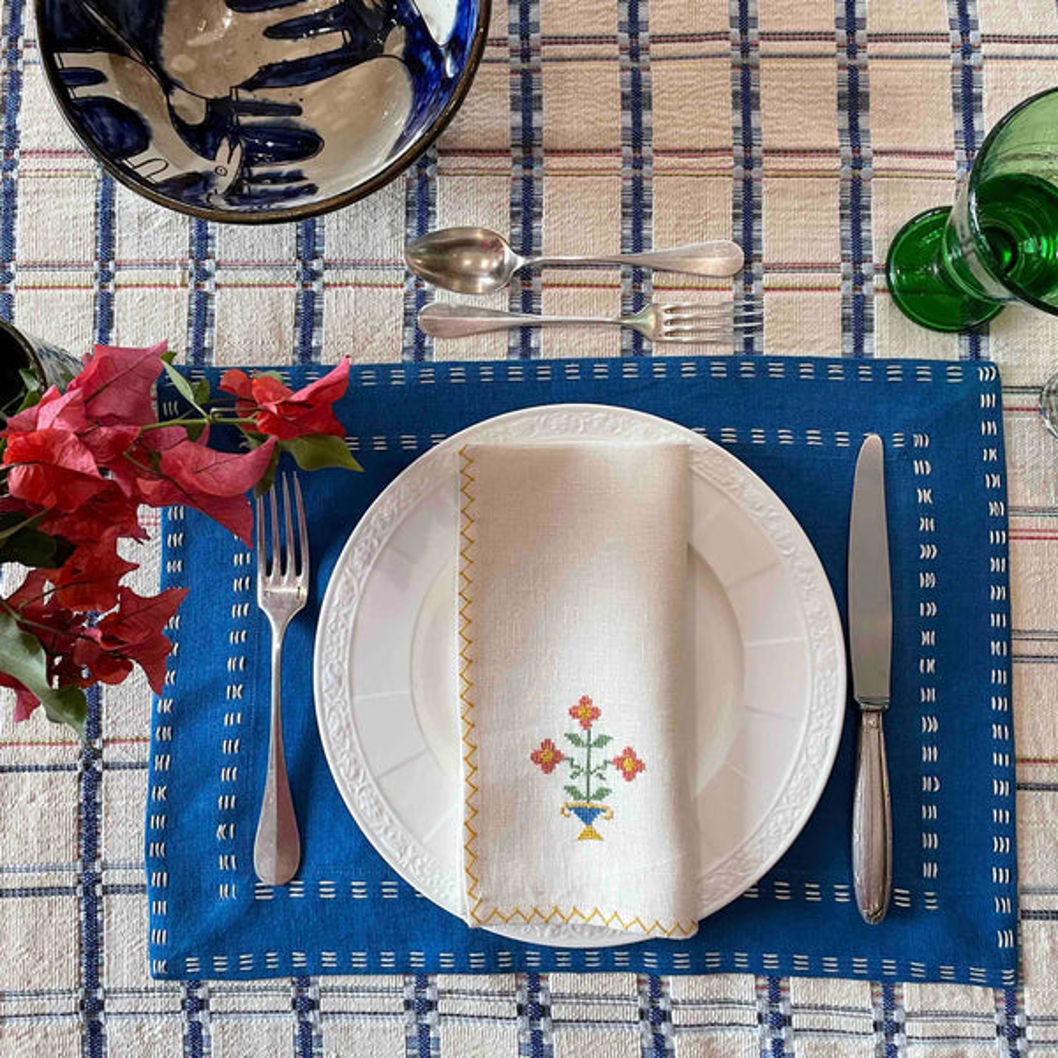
Looking at this photo, what's the depth of the silver spoon near [499, 260]?

Maybe 823 millimeters.

What's the range from the camera to the silver fork near [279, 612]?

About 799 millimeters from the camera.

What depth would a depth sensor at the camera report for the white dinner plate near [727, 648]?

The white dinner plate near [727, 648] sits about 792 millimeters away.

Estimate how far from the lens the silver dinner knife near [870, 678] is.

Roughly 784 millimeters.

